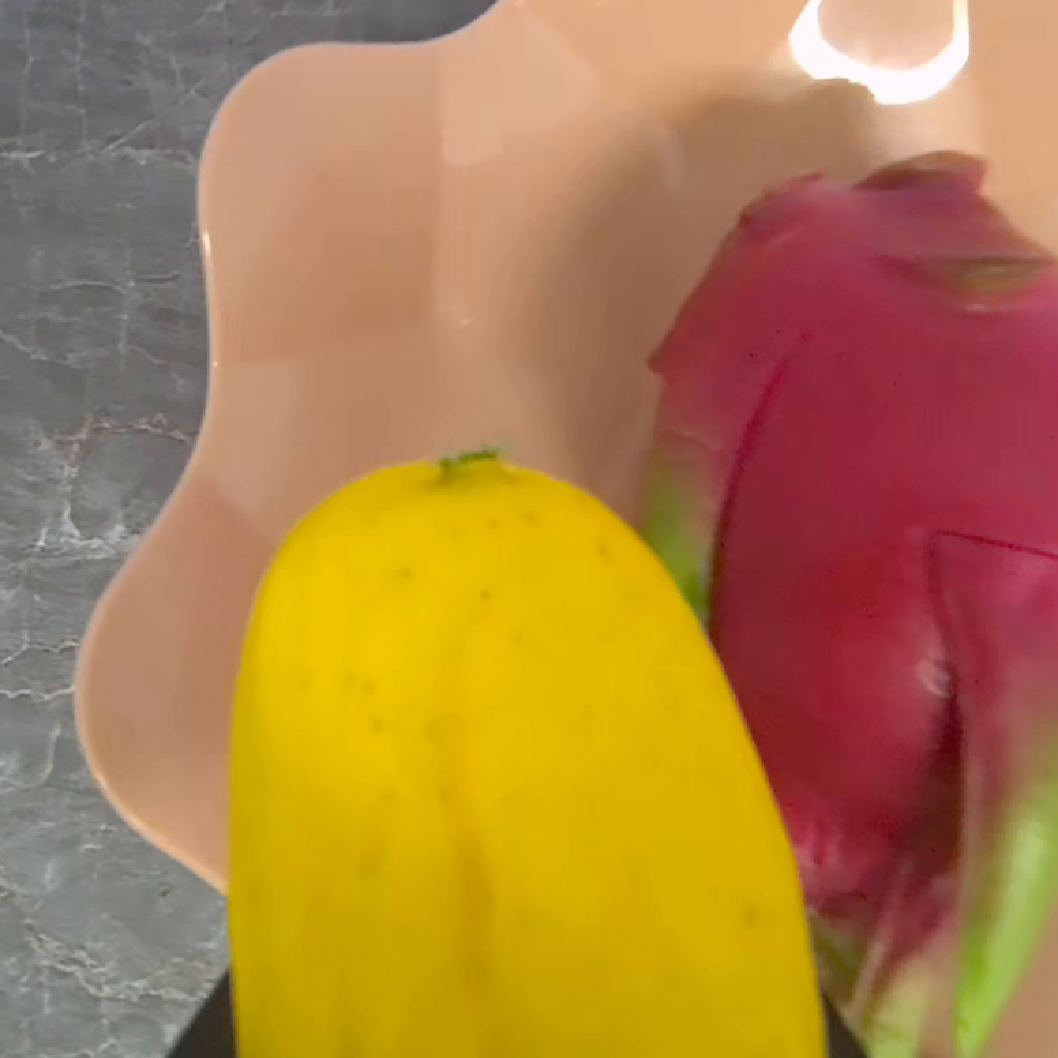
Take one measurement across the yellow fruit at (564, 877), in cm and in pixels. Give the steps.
Actual size ~ 4.4 cm
Edges: (232, 877), (796, 877)
Size in pixels = 796 - 232 = 564 px
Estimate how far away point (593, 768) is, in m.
0.069
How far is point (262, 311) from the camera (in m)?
0.170
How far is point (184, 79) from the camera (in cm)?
23.6
